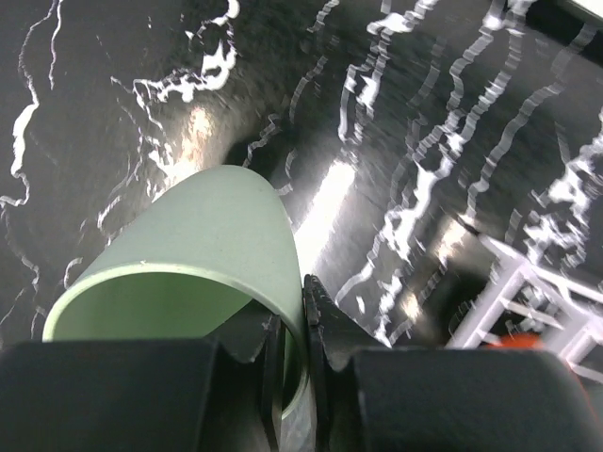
[request] Can you tell how far the spot at <539, 155> is from the camera in m?
[reply] About 0.240 m.
[request] Can you tell how far the spot at <509, 286> is from the camera in m?
[reply] About 0.213 m.
[request] Can you tell how far the pale green cup at pixel <207, 235> is from the camera in m?
[reply] About 0.102 m.
[request] Can you tell how far the spot at <51, 16> is from the camera in m?
[reply] About 0.202 m.
[request] Can you tell how far the spot at <345, 287> is from the camera in m?
[reply] About 0.273 m.
[request] Can you tell how far the spot at <440, 212> is from the camera in m?
[reply] About 0.253 m.
